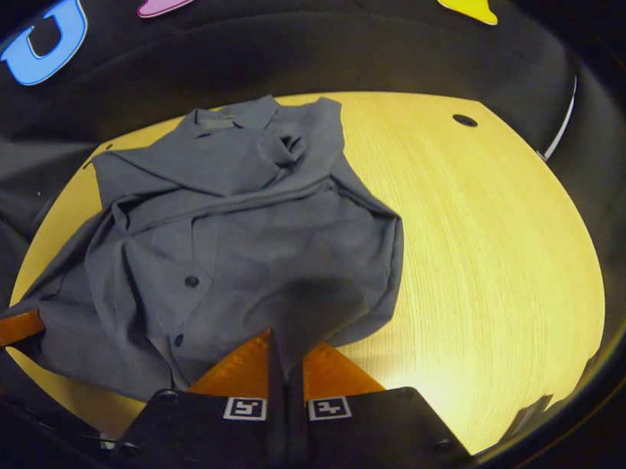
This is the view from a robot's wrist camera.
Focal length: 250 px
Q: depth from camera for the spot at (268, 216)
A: Roughly 0.269 m from the viewpoint.
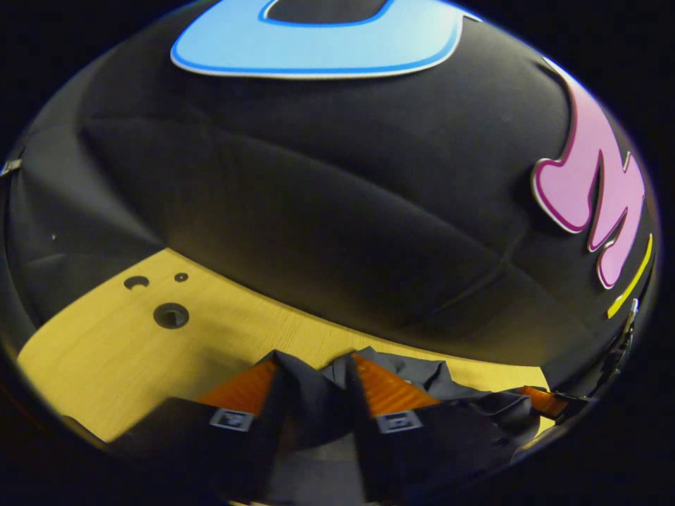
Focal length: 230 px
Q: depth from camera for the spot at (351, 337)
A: Roughly 0.332 m from the viewpoint.
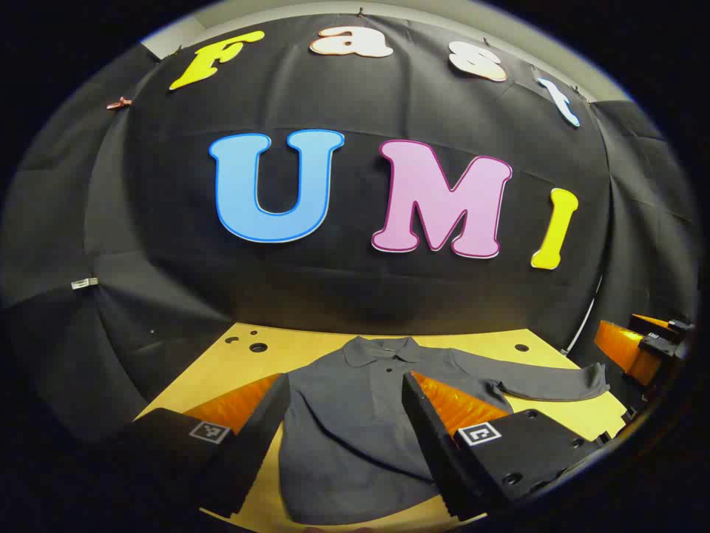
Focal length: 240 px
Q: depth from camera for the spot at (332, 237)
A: Roughly 0.548 m from the viewpoint.
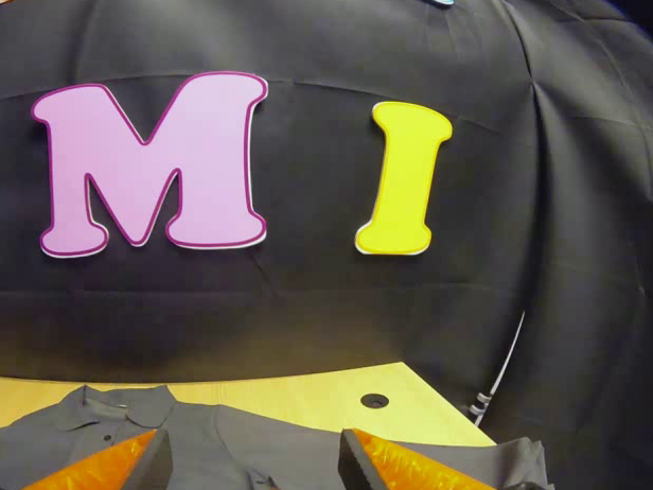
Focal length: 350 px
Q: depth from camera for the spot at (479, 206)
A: Roughly 0.667 m from the viewpoint.
